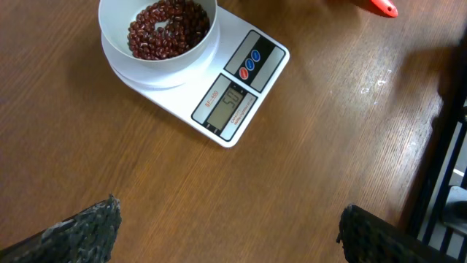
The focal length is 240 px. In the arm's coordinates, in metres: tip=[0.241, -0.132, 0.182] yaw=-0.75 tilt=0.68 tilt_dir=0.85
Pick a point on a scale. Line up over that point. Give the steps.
Scale: at (241, 88)
Where the gripper would land: (235, 196)
Gap right in the image ≈ 0.005 m
Gap up in the image ≈ 0.131 m
Image right, in the arm's axes = (cos(yaw), sin(yaw)) = (cos(-0.75), sin(-0.75)) = (0.732, -0.682)
Image up, in the arm's axes = (-sin(yaw), cos(yaw)) = (0.682, 0.732)
Move = gap right * image right + gap up * image up = 0.005 * (0.732, -0.682) + 0.131 * (0.682, 0.732) = (0.093, 0.092) m
Target = tip + move = (0.241, -0.132) + (0.093, 0.092) = (0.334, -0.040) m
Length of the move = sqrt(0.093^2 + 0.092^2) = 0.131 m
Lined up before moving (within 0.02 m)? 0.131 >= 0.02, so no
